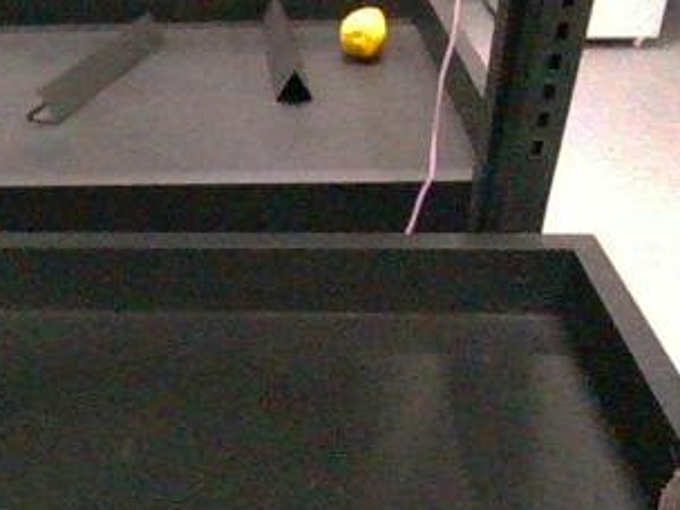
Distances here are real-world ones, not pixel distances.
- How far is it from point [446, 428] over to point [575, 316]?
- 16.6 cm
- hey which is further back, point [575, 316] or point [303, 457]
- point [575, 316]
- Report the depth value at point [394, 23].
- 147.1 cm
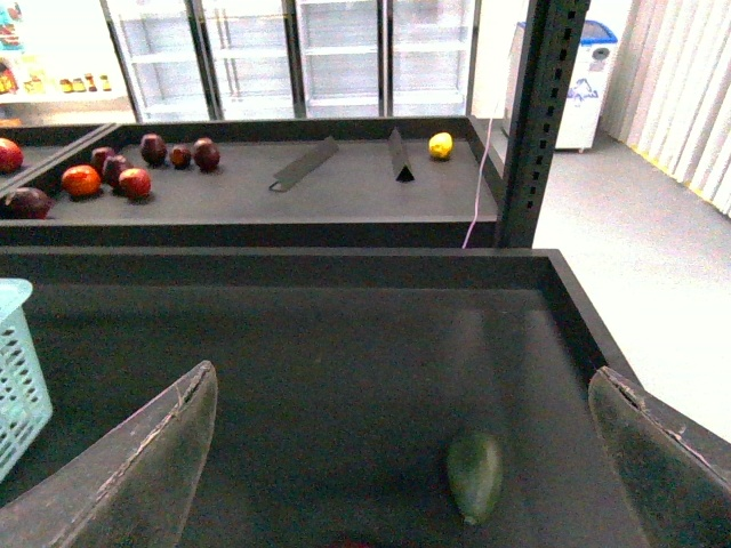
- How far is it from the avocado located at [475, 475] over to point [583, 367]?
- 25.9 cm
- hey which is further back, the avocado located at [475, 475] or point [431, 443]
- point [431, 443]
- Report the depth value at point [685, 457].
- 7.3 cm
